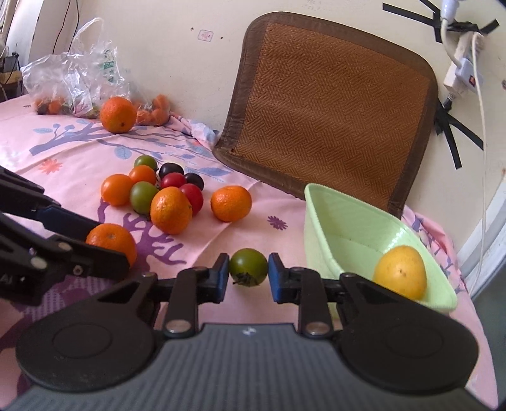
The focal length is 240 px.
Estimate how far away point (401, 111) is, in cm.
33.4
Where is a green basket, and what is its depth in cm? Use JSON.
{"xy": [348, 234], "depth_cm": 28.8}
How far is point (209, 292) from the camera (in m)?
0.10
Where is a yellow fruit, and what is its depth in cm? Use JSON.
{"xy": [399, 271], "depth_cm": 16.9}
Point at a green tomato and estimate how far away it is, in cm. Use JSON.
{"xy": [248, 266], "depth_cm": 13.8}
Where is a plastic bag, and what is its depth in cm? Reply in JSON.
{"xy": [74, 82], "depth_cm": 35.1}
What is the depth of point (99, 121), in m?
0.37
